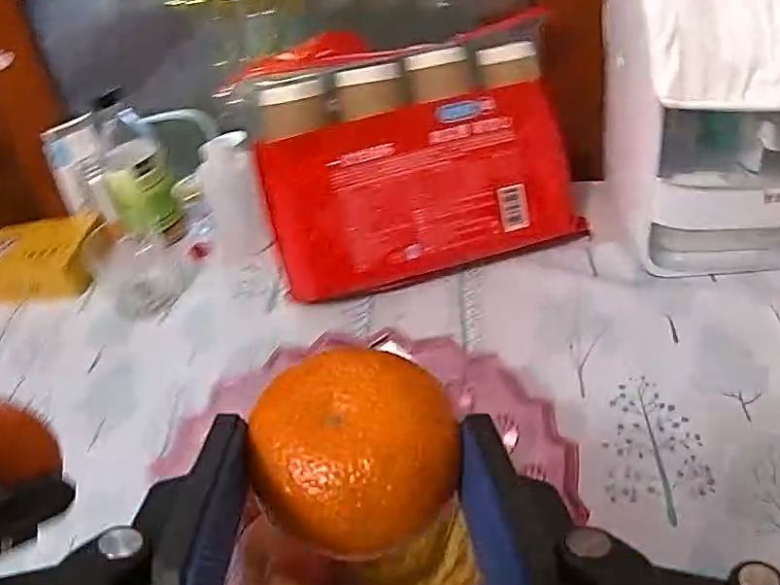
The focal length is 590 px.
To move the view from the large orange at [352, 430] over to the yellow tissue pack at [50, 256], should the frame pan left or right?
left
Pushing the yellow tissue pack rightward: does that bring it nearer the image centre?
yes
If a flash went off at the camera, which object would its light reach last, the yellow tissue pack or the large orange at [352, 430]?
the yellow tissue pack
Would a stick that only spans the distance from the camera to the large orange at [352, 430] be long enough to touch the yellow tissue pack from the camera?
no
